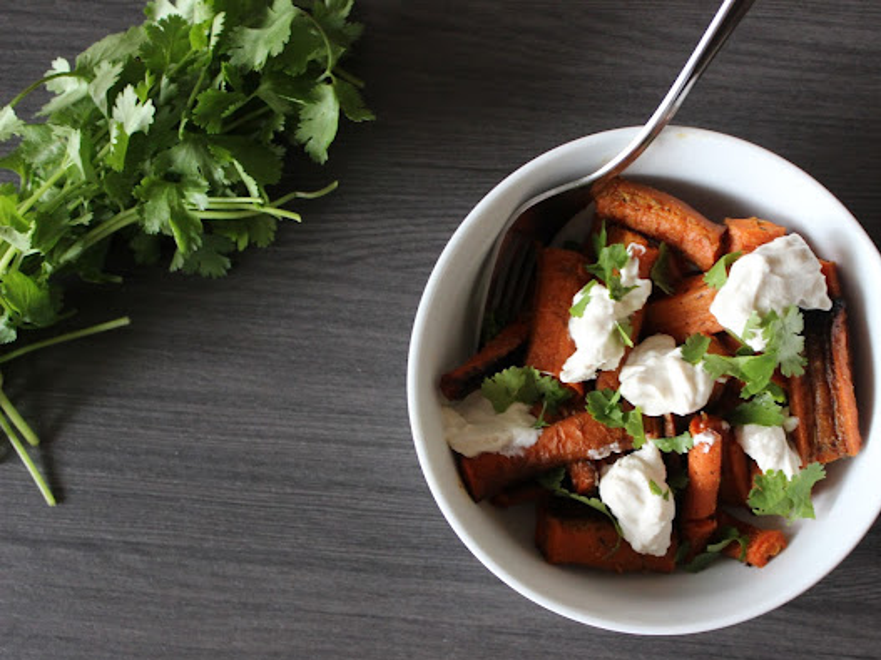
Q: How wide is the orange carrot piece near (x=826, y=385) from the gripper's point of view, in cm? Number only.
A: 2.1
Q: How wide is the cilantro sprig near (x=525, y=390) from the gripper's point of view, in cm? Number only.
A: 1.9
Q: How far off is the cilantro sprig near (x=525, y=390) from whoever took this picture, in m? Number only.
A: 0.418
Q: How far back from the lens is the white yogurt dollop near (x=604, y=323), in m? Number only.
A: 0.403
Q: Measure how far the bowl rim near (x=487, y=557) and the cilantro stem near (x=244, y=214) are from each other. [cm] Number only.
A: 14.8
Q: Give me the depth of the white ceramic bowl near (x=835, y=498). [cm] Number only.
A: 42.0
